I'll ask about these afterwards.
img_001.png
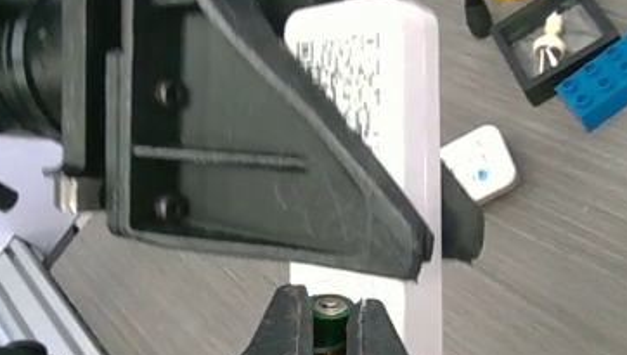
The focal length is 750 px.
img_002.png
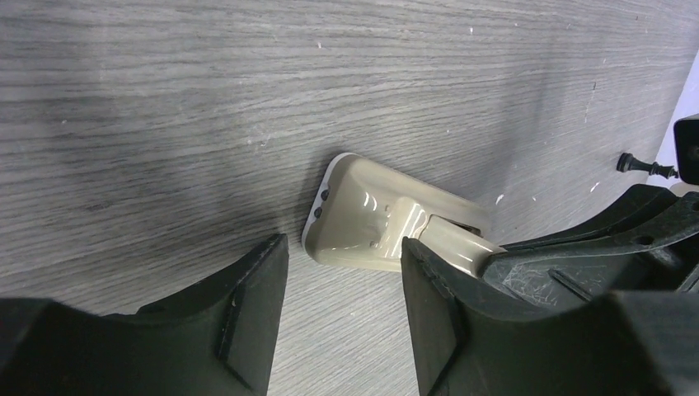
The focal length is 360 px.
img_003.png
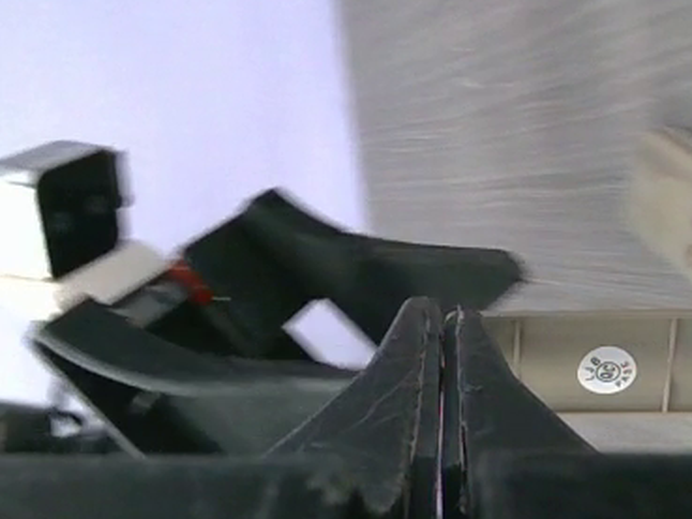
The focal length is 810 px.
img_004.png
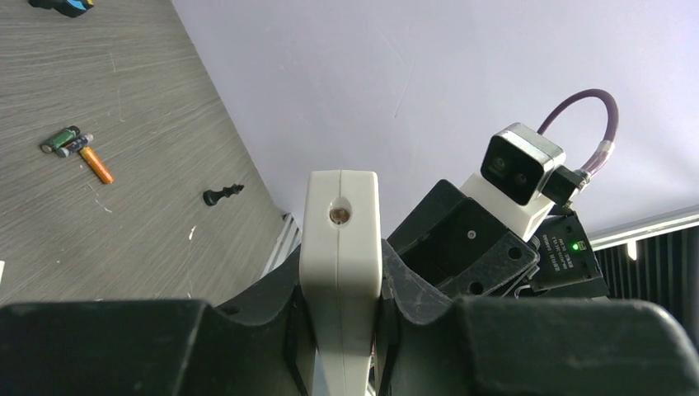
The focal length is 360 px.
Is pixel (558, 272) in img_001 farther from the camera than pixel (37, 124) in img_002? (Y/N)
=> Y
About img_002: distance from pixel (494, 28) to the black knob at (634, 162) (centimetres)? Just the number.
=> 37.2
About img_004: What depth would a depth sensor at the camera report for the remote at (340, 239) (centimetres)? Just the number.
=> 8.7
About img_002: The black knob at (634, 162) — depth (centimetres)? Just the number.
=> 44.1
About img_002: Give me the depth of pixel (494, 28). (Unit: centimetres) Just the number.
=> 19.7
